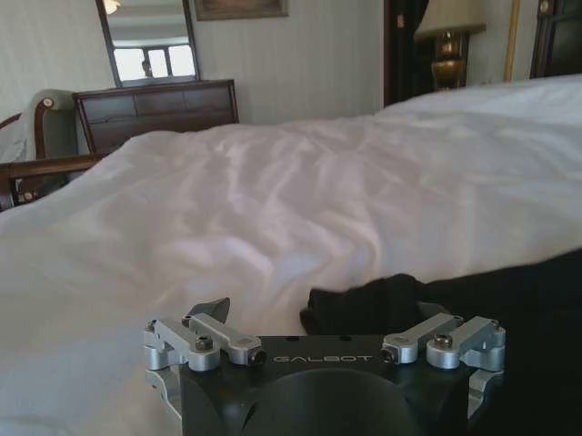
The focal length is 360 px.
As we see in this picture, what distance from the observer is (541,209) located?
34.2cm

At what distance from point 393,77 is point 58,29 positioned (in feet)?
9.48

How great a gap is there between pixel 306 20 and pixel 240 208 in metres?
3.36

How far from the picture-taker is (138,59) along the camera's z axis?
116.34 inches

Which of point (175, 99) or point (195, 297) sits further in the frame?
point (175, 99)

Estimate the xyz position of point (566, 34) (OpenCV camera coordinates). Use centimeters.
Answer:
(139.0, -96.0, 180.9)

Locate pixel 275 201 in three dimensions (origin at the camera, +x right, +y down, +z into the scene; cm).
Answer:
(-2.2, -2.7, 44.6)

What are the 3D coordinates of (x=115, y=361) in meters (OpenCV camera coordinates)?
(-0.092, 0.072, 0.185)

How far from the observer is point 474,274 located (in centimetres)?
24.5

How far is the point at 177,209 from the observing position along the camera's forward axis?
0.44 meters

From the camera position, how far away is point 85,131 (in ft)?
8.63

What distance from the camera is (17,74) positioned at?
9.173ft

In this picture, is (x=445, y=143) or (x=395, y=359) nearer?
(x=395, y=359)

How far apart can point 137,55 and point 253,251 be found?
3.25 metres

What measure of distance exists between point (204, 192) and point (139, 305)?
0.29 meters

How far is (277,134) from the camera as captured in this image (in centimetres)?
96.3

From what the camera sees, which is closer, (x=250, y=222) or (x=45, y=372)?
(x=45, y=372)

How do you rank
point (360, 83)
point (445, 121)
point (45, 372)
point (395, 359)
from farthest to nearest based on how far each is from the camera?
point (360, 83) → point (445, 121) → point (45, 372) → point (395, 359)

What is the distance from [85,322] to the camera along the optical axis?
0.21 meters

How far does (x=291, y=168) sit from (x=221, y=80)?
2.48 metres

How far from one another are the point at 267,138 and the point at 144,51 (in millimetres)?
2640

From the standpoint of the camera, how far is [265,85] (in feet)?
10.93

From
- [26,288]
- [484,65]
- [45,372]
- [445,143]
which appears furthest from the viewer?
[484,65]
